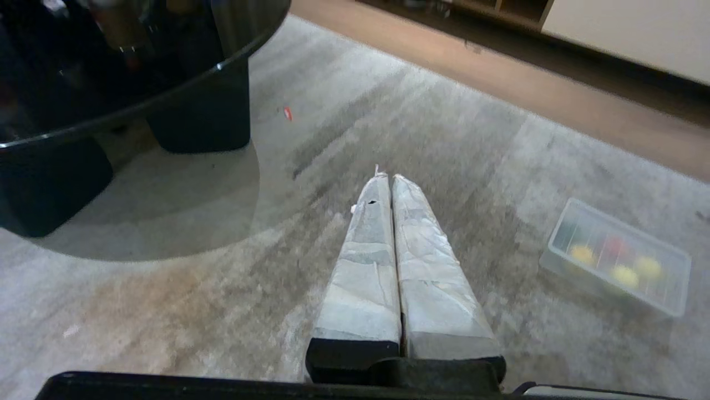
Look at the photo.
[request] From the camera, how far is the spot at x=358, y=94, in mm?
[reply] 1207 mm
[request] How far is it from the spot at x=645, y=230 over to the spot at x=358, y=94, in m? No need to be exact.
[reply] 0.90 m
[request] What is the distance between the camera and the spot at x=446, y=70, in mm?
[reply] 1339 mm
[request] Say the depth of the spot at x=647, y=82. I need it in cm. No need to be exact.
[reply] 134 cm
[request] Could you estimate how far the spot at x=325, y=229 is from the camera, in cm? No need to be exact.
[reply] 86 cm
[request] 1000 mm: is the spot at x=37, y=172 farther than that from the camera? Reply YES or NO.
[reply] NO
